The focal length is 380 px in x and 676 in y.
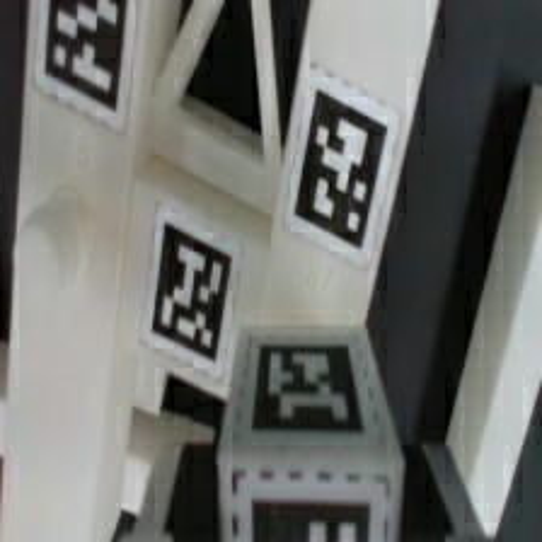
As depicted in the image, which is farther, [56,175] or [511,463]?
[511,463]

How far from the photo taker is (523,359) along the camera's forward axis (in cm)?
18.8

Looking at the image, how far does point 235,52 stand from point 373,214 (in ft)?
0.366

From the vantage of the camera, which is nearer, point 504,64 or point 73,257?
point 73,257

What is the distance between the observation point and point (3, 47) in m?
0.198

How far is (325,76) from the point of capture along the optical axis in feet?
0.339

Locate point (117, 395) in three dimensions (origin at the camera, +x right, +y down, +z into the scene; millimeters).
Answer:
(-55, 25, 133)

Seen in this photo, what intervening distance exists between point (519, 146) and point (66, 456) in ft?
0.717

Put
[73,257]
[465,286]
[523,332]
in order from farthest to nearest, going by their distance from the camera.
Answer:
[465,286] → [523,332] → [73,257]

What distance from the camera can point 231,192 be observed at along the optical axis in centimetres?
11.8

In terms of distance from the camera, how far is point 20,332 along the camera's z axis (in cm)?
11.8

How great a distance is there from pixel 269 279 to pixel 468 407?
154mm

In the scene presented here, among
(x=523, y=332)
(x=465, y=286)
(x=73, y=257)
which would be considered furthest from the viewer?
(x=465, y=286)

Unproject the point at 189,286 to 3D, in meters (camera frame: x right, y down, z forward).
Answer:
(-0.025, 0.003, 0.115)

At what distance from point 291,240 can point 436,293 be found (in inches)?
5.26

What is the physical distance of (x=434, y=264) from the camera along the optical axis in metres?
0.210

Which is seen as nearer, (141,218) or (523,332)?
(141,218)

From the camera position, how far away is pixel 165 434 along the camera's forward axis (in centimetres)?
21.8

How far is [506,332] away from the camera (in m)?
0.191

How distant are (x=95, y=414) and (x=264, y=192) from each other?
0.067 meters

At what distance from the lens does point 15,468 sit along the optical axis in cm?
12.6

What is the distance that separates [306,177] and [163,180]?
42 mm

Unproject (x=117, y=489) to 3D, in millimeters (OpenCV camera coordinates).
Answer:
(-65, 52, 159)
